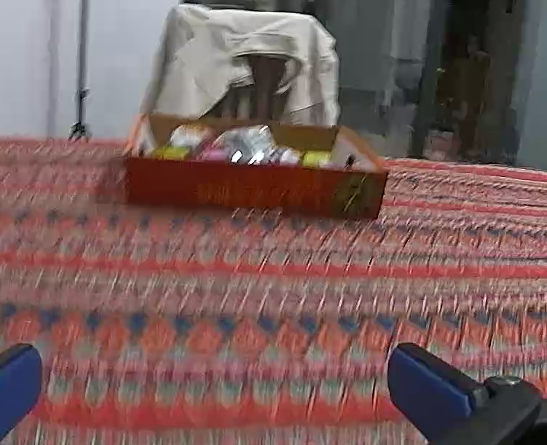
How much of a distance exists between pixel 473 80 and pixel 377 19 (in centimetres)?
109.9

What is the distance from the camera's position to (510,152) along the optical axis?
273.7 cm

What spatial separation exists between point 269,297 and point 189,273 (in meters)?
0.083

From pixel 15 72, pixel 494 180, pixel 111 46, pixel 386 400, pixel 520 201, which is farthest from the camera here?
pixel 111 46

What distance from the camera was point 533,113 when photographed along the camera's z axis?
8.714ft

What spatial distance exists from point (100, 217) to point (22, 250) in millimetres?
115

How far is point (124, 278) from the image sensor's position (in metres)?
0.495

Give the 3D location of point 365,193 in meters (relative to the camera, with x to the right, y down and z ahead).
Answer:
(0.118, -0.037, 0.690)

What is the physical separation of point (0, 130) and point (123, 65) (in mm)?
644

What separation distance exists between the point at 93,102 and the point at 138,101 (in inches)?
7.27

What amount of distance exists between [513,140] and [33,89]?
2341 millimetres

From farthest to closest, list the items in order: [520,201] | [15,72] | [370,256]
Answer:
[15,72], [520,201], [370,256]

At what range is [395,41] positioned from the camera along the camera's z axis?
2.531 meters

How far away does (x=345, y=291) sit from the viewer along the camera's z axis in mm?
528

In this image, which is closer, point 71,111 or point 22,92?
point 22,92

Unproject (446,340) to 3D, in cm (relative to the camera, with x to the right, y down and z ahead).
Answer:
(15.7, 10.5, 46.5)

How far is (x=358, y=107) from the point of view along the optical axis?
2627mm

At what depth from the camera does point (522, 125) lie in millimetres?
2680

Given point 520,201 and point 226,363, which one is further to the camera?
point 520,201

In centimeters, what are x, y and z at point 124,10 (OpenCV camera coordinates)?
(-55.9, -81.8, 192.6)

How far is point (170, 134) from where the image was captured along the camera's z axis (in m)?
0.843

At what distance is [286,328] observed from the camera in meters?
0.457
